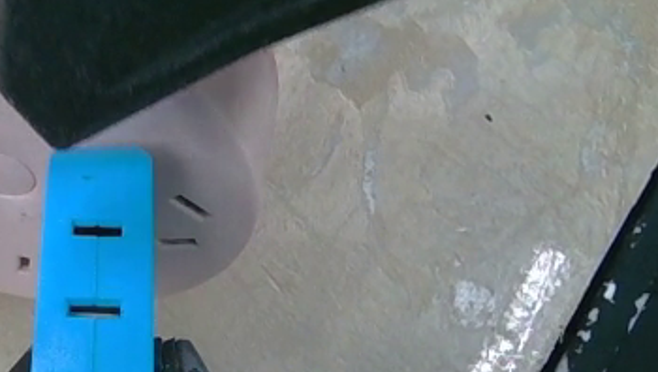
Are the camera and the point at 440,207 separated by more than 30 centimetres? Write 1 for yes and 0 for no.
0

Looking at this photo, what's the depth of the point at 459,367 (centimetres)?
21.1 centimetres

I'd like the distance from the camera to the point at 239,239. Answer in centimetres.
14.4 centimetres

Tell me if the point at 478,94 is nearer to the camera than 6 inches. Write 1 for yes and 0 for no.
0

